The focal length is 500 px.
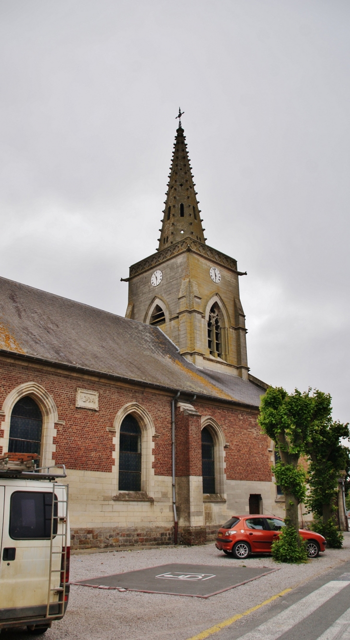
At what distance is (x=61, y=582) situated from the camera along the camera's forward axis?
6199 mm

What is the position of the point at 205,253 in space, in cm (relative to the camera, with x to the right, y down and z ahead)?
(185, -396, 3012)

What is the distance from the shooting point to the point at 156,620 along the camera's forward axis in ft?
23.1

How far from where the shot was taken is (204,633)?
247 inches

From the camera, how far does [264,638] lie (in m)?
5.92

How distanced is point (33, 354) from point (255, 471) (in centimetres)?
1226

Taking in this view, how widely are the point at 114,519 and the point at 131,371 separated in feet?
17.5

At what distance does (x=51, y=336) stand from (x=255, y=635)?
46.0ft

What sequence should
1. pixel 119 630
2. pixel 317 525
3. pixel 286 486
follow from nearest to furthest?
pixel 119 630 < pixel 286 486 < pixel 317 525

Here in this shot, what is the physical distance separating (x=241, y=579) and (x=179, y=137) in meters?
31.1

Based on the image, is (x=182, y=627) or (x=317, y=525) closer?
(x=182, y=627)

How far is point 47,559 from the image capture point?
6156 millimetres

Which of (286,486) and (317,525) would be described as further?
(317,525)

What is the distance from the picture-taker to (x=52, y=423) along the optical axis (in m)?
15.9

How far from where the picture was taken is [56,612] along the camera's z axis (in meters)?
6.02

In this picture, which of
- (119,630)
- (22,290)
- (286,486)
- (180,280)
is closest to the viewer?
(119,630)

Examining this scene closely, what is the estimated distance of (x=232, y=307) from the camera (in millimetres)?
30953

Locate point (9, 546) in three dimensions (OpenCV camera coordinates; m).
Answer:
(-1.96, 2.68, 5.96)

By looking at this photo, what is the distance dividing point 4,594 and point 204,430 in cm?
1629

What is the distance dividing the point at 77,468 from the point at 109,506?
1793mm

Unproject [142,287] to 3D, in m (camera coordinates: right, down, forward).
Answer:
(-2.04, -2.00, 31.34)

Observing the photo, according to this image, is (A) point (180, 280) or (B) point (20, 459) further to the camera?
(A) point (180, 280)

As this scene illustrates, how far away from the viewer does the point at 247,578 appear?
10.3 metres
